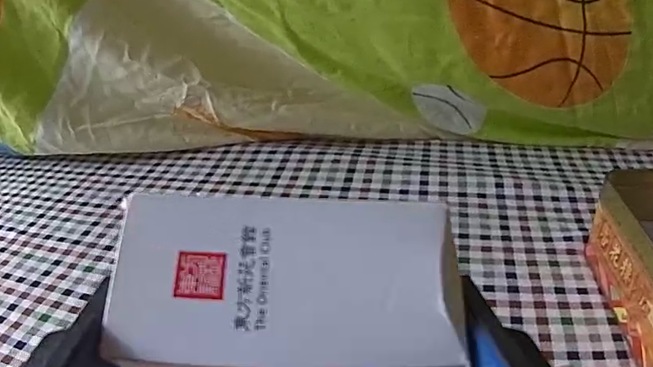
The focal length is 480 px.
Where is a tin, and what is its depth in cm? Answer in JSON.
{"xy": [639, 312], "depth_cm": 17.6}
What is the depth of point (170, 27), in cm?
38.4
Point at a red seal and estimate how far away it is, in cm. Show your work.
Pixel: (199, 275)
Opposite edges: (175, 273), (224, 277)
Size in the image = sqrt((224 - 175)^2 + (277 - 273)^2) = 49 px
True size: about 1.1 cm
Depth = focal length * true size / size in the image = 480 * 1.1 / 49 = 10.8 cm
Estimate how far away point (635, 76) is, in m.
0.306
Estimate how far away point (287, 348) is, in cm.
8.8
